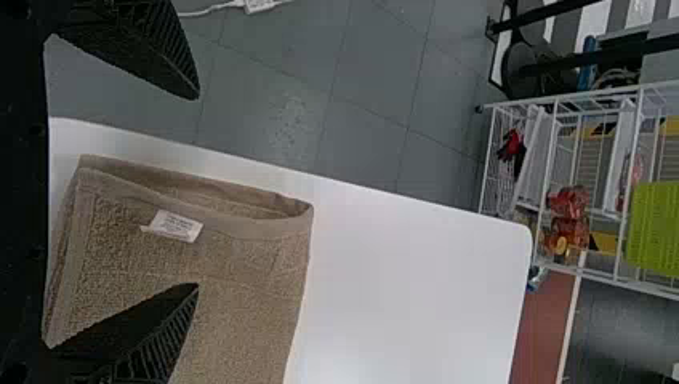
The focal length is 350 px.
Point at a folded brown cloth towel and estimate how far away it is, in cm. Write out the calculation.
Location: (247, 271)
Edges: (55, 252), (300, 303)
Span in pixels = √((300 − 55)² + (303 − 252)²) = 250 px
Real span ≈ 17.1 cm
Depth = focal length × real span / span in pixels = 350 × 17.1 / 250 = 23.9 cm
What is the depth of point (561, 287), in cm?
250.8
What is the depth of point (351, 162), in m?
1.327
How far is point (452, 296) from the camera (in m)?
0.415
